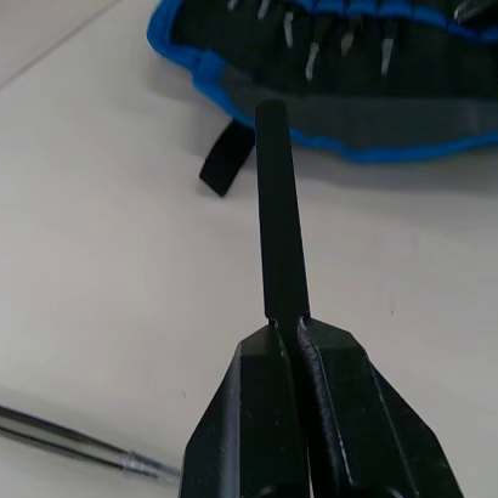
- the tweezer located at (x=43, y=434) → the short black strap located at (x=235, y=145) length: 14 centimetres
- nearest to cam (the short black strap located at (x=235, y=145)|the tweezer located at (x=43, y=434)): the tweezer
